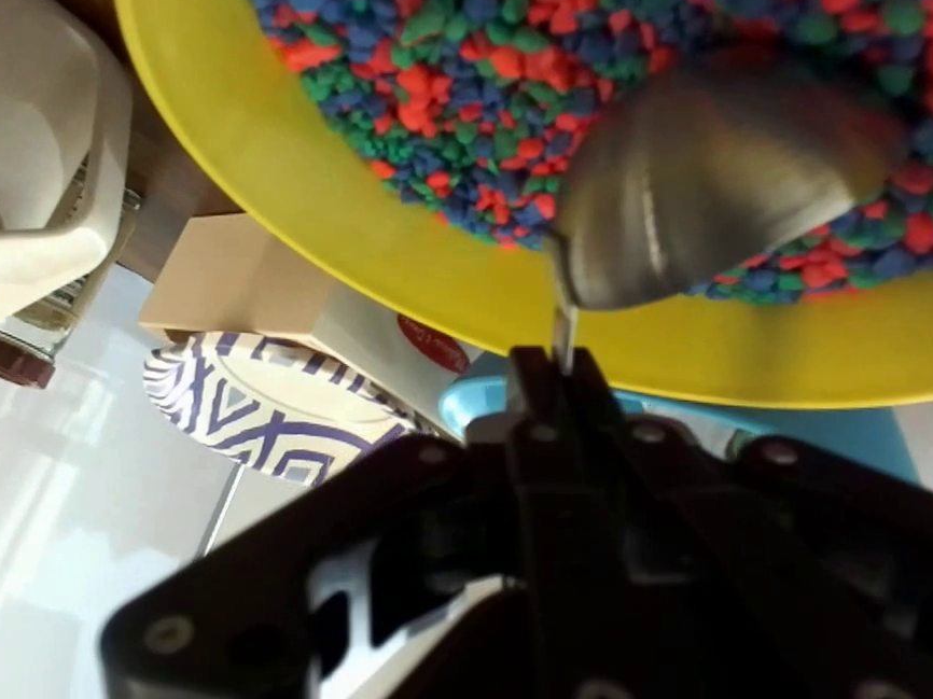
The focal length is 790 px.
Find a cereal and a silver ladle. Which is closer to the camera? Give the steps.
Cereal: at (445, 84), depth: about 17.8 cm
Silver ladle: at (712, 161), depth: about 12.8 cm
Compare the depths: 12.8 < 17.8
Answer: silver ladle
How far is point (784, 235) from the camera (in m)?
0.130
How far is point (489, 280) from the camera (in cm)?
22.5
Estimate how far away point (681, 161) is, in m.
0.130
